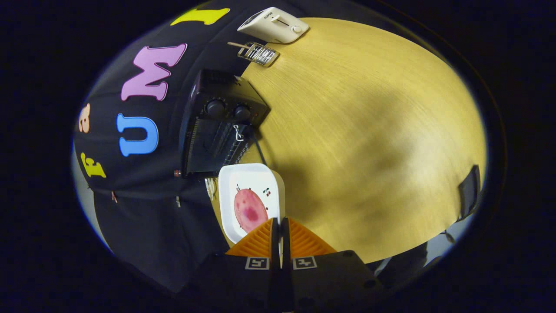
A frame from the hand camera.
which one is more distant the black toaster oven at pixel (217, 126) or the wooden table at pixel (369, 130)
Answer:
the black toaster oven
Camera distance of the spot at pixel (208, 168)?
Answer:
43 cm
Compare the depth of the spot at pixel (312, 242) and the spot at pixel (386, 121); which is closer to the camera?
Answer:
the spot at pixel (312, 242)
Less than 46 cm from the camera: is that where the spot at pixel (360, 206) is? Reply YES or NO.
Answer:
YES
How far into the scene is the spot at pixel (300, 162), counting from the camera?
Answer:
29 cm
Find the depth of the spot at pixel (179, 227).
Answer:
83 cm
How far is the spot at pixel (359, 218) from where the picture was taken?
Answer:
20 cm
